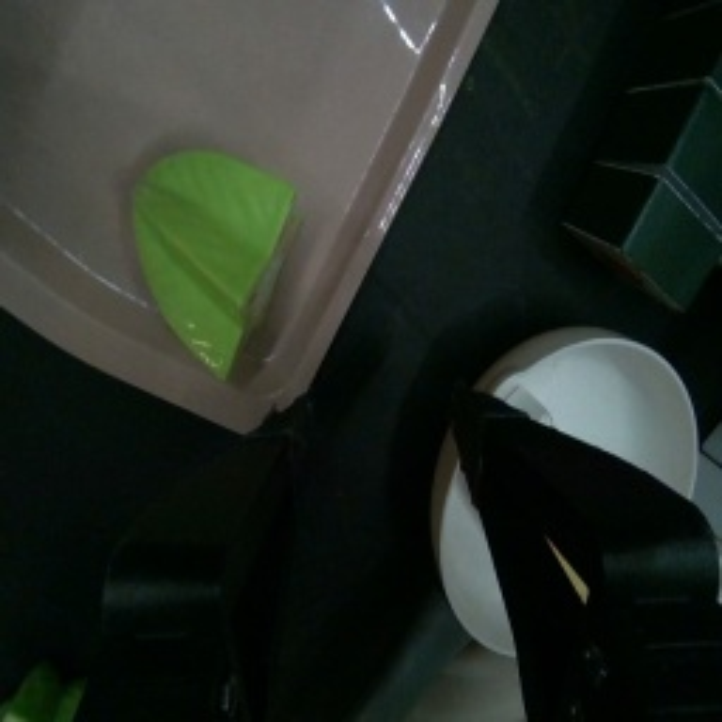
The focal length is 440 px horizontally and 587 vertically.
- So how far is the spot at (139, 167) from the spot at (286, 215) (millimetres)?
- 48 millimetres
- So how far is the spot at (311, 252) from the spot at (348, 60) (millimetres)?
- 48 millimetres
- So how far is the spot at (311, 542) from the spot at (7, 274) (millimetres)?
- 127 millimetres
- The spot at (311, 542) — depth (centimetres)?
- 18.5 centimetres
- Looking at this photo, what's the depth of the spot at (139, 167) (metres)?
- 0.138 metres
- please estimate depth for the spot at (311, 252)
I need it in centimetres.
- 15.4 centimetres
